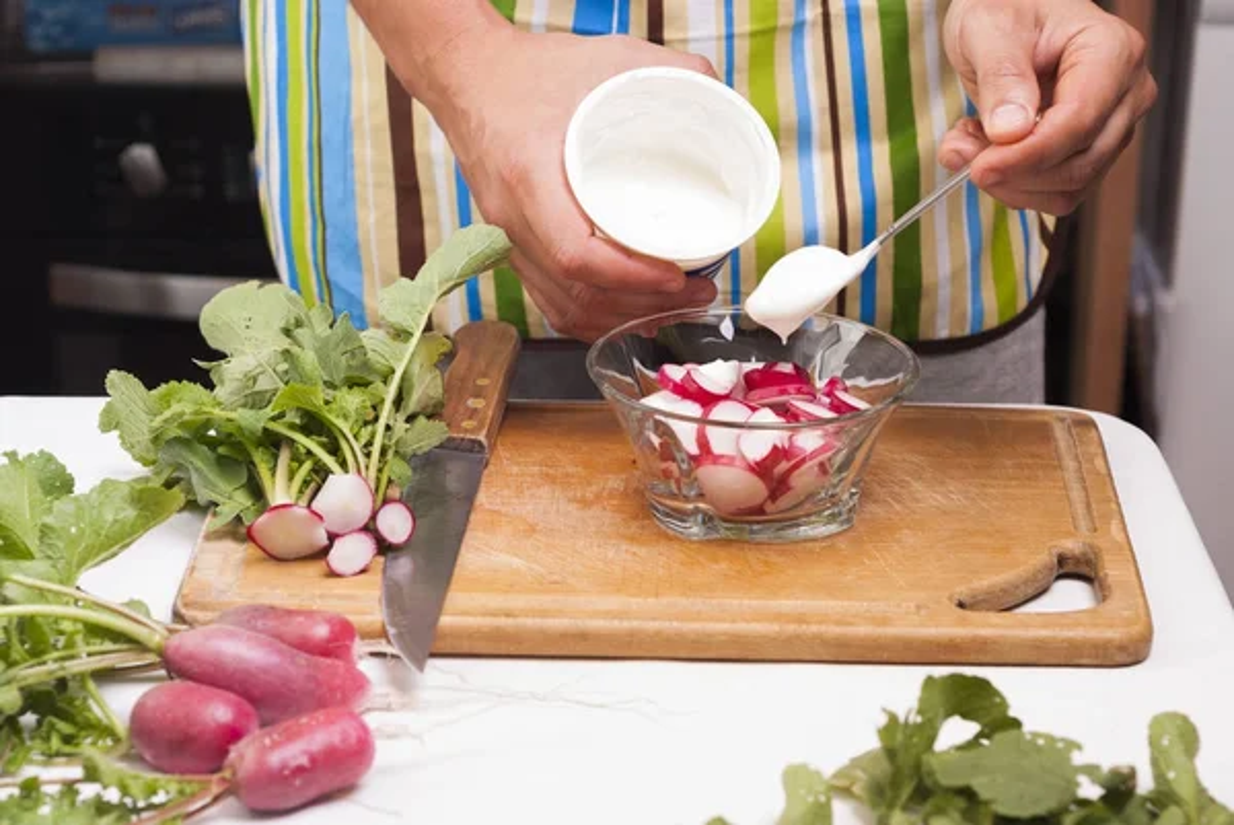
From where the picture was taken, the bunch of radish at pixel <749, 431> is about 1.17 metres away.
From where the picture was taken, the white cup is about 1.28 metres away.
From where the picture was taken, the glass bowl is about 1.17 metres away.
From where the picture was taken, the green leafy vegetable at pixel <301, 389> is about 1.21 metres away.
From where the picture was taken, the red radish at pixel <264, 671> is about 1.04 metres away.
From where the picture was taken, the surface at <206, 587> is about 1.15 metres away.
